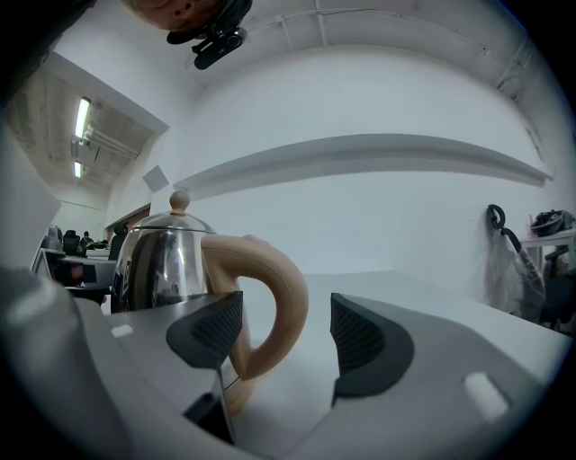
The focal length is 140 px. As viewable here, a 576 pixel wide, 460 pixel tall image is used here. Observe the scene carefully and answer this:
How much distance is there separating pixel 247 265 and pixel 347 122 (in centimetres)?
88.0

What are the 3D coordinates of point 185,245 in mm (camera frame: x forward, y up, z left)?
(102, -16, 88)

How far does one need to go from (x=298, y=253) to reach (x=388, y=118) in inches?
38.06

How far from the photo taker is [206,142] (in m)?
0.912

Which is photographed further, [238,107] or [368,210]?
[238,107]

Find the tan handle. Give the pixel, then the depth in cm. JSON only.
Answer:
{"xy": [292, 296], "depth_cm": 10.0}

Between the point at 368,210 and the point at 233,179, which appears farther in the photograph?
the point at 233,179

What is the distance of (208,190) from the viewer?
1022 millimetres

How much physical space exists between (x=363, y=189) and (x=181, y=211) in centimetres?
81.7

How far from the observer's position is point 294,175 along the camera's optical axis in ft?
2.696

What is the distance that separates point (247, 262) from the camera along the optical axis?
0.101 m

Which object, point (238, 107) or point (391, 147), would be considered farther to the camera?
point (238, 107)

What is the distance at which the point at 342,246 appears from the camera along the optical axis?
2.325 ft

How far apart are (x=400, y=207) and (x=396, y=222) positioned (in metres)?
0.092

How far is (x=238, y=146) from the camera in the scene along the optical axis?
0.797 meters

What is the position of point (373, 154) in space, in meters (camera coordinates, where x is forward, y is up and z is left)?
(0.692, 0.447, -0.531)

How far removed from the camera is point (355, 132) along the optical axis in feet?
1.953

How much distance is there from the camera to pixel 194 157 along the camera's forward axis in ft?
3.044
